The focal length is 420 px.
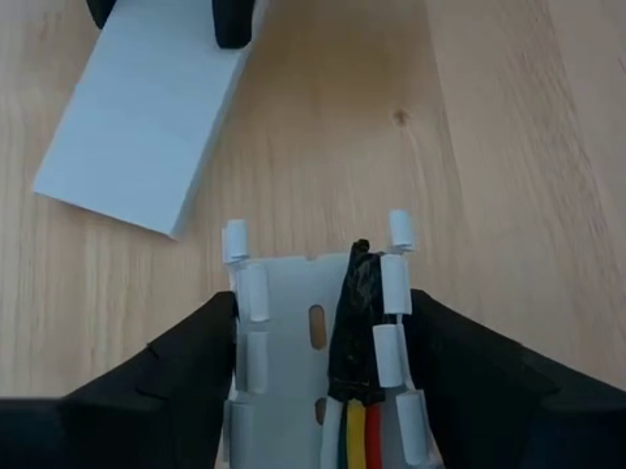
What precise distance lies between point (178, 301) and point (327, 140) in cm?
7.1

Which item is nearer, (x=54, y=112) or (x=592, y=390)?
(x=592, y=390)

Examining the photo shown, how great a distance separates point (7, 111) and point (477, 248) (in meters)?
0.167

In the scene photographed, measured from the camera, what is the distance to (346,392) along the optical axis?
0.305 ft

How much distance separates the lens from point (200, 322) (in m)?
0.084

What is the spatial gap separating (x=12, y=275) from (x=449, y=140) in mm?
149

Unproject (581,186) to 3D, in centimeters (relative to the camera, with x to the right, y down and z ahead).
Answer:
(8.2, -1.5, 13.4)

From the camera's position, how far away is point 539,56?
14.5 cm

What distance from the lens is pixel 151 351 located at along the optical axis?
7.0 centimetres

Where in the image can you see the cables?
[360,420]

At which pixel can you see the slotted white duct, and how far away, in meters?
(298,325), 0.101 meters

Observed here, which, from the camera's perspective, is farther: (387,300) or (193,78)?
(193,78)

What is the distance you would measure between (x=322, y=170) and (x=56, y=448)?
4.42 inches

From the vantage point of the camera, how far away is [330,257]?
0.108 m

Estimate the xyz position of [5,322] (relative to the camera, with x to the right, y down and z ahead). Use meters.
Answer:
(-0.098, 0.028, 0.128)

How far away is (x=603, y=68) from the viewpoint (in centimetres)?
14.3

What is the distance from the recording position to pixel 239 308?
0.313 ft

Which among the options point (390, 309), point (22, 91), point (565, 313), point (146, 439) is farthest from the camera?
point (22, 91)

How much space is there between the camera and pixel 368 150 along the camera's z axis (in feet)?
0.453
